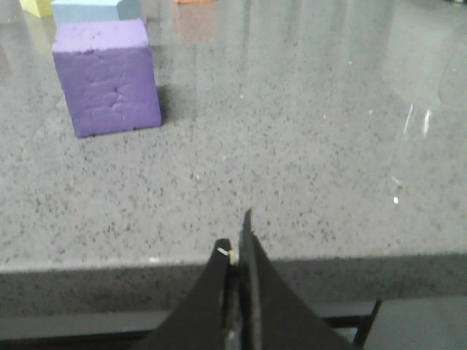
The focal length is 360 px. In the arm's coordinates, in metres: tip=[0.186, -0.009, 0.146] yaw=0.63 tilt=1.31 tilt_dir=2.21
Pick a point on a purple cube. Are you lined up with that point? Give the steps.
Purple cube: pixel (103, 58)
Where the gripper would land if it went straight down: (244, 334)
Error right in the picture ≈ -0.083 m
Error up in the picture ≈ 0.146 m
Picture right, in the arm's axes = (cos(yaw), sin(yaw)) = (cos(0.63), sin(0.63)) = (0.808, 0.589)
Picture up, in the arm's axes = (-sin(yaw), cos(yaw)) = (-0.589, 0.808)
Move = error right × picture right + error up × picture up = -0.083 × (0.808, 0.589) + 0.146 × (-0.589, 0.808) = (-0.153, 0.069) m
New position = tip + move = (0.186, -0.009) + (-0.153, 0.069) = (0.033, 0.060) m
Distance to move = √((-0.153)² + 0.069²) = 0.168 m
Lined up (within 0.02 m)? 0.168 ≥ 0.02, so no
